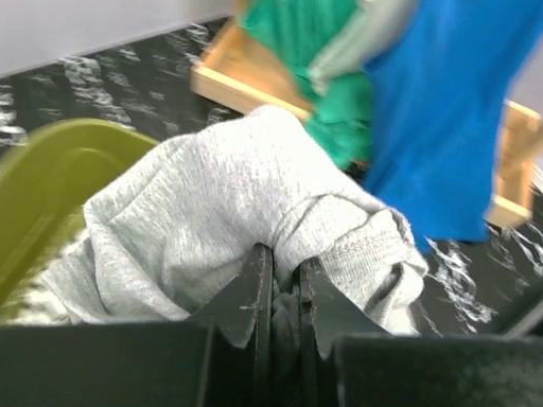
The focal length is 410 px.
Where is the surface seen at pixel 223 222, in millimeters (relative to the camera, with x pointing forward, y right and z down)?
(133, -15, 6)

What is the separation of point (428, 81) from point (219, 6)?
48.0cm

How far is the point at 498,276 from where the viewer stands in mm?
622

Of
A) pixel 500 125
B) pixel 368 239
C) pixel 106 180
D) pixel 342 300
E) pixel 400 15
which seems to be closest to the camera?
pixel 342 300

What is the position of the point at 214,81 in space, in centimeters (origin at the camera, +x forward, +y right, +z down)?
(65.8, -8.9, -19.4)

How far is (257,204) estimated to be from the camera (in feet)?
0.41

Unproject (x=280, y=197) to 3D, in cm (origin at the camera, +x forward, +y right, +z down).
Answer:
(12.3, 0.3, -0.2)

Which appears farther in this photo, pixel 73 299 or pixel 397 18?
pixel 397 18

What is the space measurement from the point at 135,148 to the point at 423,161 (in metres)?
0.40

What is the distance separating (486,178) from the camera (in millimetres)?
610

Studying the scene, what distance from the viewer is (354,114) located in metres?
0.62

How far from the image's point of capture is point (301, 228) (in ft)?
0.39

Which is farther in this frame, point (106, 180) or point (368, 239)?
point (106, 180)

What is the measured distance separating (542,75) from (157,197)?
2.667 ft

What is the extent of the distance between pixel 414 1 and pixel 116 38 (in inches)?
20.44

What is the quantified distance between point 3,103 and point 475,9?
67.1cm

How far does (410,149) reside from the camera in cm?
58.0

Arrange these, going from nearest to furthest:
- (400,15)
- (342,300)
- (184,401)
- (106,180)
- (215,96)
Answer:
(184,401) → (342,300) → (400,15) → (106,180) → (215,96)

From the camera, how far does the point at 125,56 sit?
722mm

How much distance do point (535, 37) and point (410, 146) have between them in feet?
0.65

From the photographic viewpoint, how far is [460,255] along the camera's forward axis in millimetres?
630

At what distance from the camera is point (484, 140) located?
0.59m

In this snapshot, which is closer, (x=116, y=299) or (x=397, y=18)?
(x=116, y=299)
